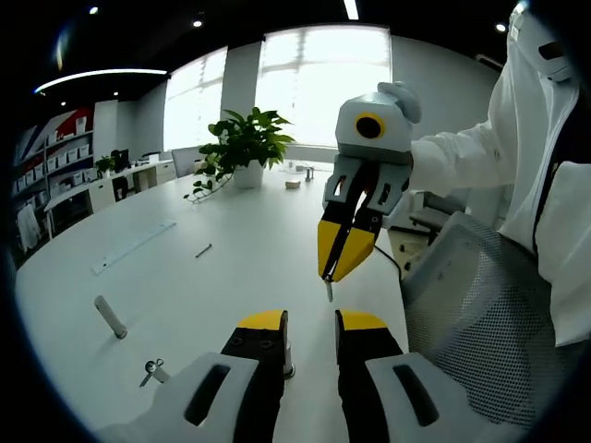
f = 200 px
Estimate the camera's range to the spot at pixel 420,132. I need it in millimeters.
1821
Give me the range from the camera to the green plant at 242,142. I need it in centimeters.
70.4
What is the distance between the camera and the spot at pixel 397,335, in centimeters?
21.0
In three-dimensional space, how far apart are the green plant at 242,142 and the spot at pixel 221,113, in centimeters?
239.4
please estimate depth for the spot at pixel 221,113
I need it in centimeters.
238.7
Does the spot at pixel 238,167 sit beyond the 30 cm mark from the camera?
Yes.
